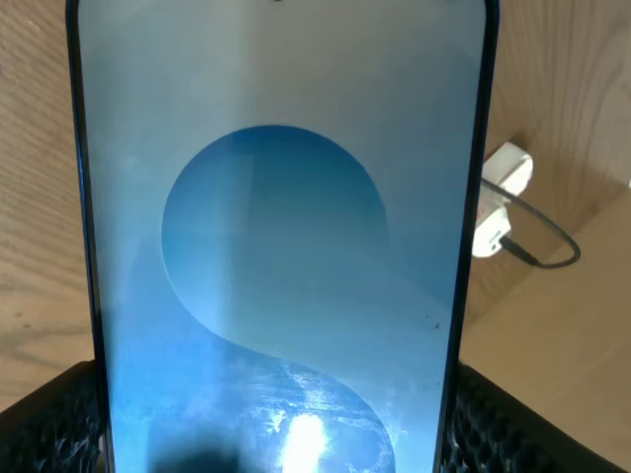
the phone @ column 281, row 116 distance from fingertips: 5.8 centimetres.
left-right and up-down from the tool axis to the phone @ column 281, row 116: 0.2 centimetres right, 5.8 centimetres up.
